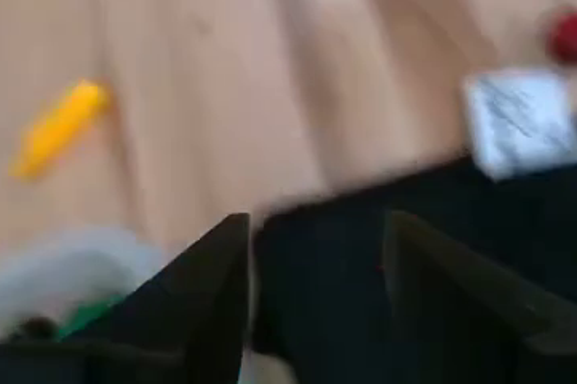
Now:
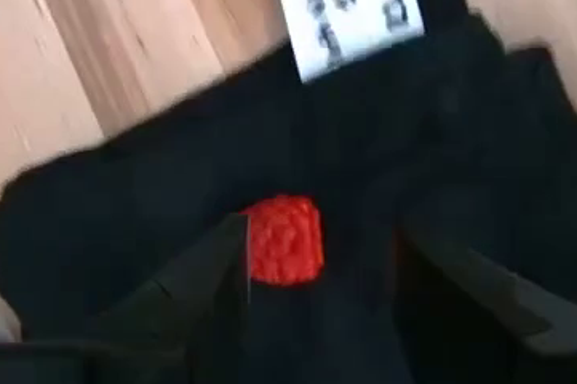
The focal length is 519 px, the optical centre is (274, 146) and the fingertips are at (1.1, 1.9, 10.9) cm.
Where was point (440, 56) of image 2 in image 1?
out of view
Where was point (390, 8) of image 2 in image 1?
[558, 140]
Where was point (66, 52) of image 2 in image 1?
[306, 129]
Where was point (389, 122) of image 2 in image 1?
[549, 218]
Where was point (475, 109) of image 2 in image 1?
out of view
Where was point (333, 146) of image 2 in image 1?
[507, 228]
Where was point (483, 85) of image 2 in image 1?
out of view
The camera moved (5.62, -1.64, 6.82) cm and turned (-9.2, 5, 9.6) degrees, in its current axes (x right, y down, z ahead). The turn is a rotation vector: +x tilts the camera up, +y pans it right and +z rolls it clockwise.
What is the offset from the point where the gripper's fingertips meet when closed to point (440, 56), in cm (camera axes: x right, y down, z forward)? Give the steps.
Match in image 1: out of view, so can't triangulate
Depth by eye ≈ 13.3 cm
Right of the camera = (x − centre x) × depth ÷ focal length = (440 − 274) × 13.3 ÷ 519 = 4.3 cm
Down from the camera = (y − centre y) × depth ÷ focal length = (56 − 146) × 13.3 ÷ 519 = -2.3 cm
Offset = (right, down, depth) − fingertips = (4.3, -2.3, 13.3) − (1.1, 1.9, 10.9) = (3.2, -4.2, 2.4) cm
Is that point where the fingertips would close? no
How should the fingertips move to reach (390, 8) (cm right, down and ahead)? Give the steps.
Match in image 1: (558, 140)
Lens distortion: small
With the camera's turn undone = (558, 140) rotated by (9.2, -5, -9.6) degrees = (495, 15)
Shift in x = 495 − 390 = 105 px
Pixels from centre = 495 − 274 = 221 px
Depth = (focal length × move right − pixels from centre × move ahead) ÷ shift = (519 × 5.62 − 221 × 6.82) ÷ 105 = (2916.78 − 1507.22) ÷ 105 = 1409.56 ÷ 105 = 13.4 cm
Right of the camera = (x − centre x) × depth ÷ focal length = (390 − 274) × 13.4 ÷ 519 = 3.0 cm
Down from the camera = (y − centre y) × depth ÷ focal length = (8 − 146) × 13.4 ÷ 519 = -3.6 cm
Offset = (right, down, depth) − fingertips = (3.0, -3.6, 13.4) − (1.1, 1.9, 10.9) = (1.9, -5.5, 2.5) cm
Is that point where the fingertips would close? no
